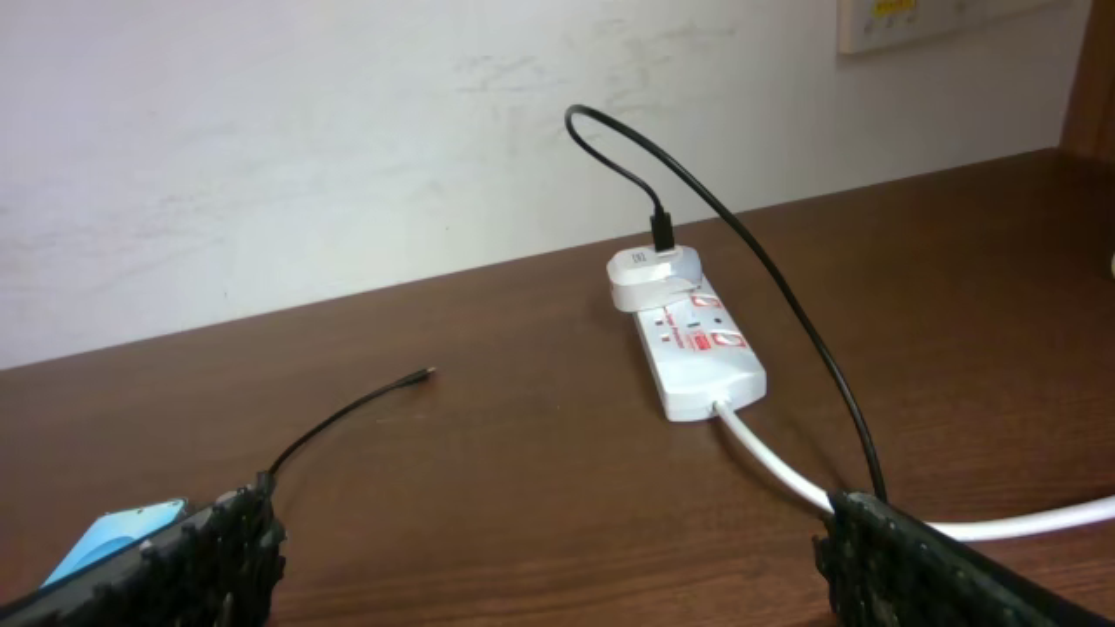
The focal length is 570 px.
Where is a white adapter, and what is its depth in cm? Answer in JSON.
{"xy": [655, 277], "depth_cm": 41.7}
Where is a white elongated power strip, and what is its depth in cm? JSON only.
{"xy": [706, 366], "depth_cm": 35.4}
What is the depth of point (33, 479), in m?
0.45
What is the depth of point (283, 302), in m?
0.64
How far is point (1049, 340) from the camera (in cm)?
34.6
